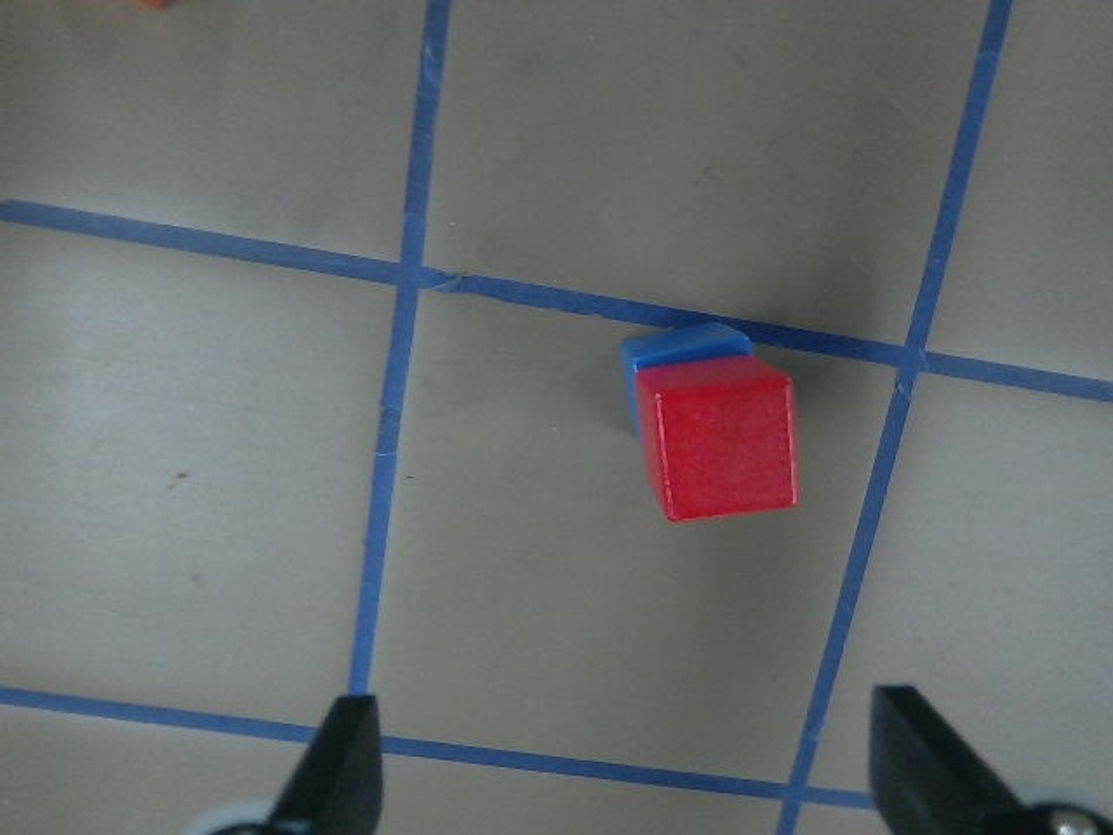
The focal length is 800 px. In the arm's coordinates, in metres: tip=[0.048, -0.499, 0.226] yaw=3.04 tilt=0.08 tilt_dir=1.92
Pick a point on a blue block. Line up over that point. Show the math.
Blue block: pixel (708, 340)
Where the gripper would land: (569, 460)
Offset right in the picture ≈ 0.057 m
Offset up in the picture ≈ 0.060 m
Picture right, in the arm's axes = (cos(yaw), sin(yaw)) = (cos(3.04), sin(3.04)) = (-0.995, 0.101)
Picture up, in the arm's axes = (-sin(yaw), cos(yaw)) = (-0.101, -0.995)
Move = offset right × picture right + offset up × picture up = 0.057 × (-0.995, 0.101) + 0.060 × (-0.101, -0.995) = (-0.063, -0.054) m
Target = tip + move = (0.048, -0.499) + (-0.063, -0.054) = (-0.015, -0.553) m
Length of the move = √((-0.063)² + (-0.054)²) = 0.083 m
Lined up before moving (within 0.02 m)? 0.083 ≥ 0.02, so no
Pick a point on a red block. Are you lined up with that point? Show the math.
Red block: pixel (717, 416)
Where the gripper would land: (569, 460)
Offset right in the picture ≈ 0.048 m
Offset up in the picture ≈ 0.037 m
Picture right, in the arm's axes = (cos(yaw), sin(yaw)) = (cos(3.04), sin(3.04)) = (-0.995, 0.101)
Picture up, in the arm's axes = (-sin(yaw), cos(yaw)) = (-0.101, -0.995)
Move = offset right × picture right + offset up × picture up = 0.048 × (-0.995, 0.101) + 0.037 × (-0.101, -0.995) = (-0.051, -0.032) m
Target = tip + move = (0.048, -0.499) + (-0.051, -0.032) = (-0.003, -0.531) m
Length of the move = √((-0.051)² + (-0.032)²) = 0.060 m
Lined up (within 0.02 m)? 0.060 ≥ 0.02, so no
